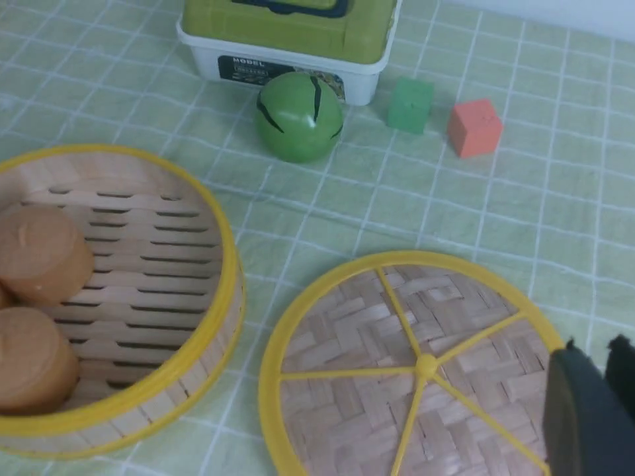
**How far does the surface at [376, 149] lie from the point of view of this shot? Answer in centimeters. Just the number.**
55.0

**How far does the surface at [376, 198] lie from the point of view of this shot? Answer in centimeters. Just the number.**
52.0

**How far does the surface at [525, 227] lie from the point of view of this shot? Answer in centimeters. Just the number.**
50.0

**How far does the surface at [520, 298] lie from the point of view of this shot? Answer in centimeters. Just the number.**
44.4

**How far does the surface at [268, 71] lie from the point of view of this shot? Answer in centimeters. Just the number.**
56.4

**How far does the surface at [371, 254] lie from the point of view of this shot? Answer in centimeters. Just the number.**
47.2

